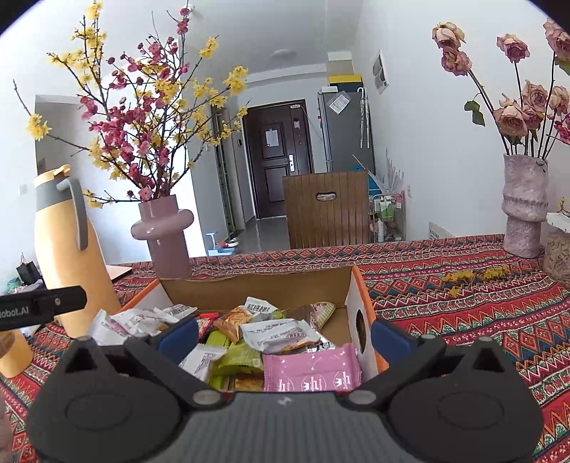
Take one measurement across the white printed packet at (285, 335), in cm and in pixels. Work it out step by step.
Physical size ≈ 7.9 cm
Opposite edges: (244, 341), (315, 331)
Size in pixels = √((315 - 244)² + (341 - 331)²) = 72 px
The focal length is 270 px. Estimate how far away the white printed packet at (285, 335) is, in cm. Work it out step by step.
Distance = focal length × physical size / size in pixels = 270 × 7.9 / 72 = 29.6 cm
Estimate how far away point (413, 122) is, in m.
1.42
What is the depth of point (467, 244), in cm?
57.4
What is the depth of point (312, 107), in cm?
403.5
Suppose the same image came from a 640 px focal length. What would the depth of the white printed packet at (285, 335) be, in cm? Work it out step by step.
Distance = focal length × physical size / size in pixels = 640 × 7.9 / 72 = 70.2 cm
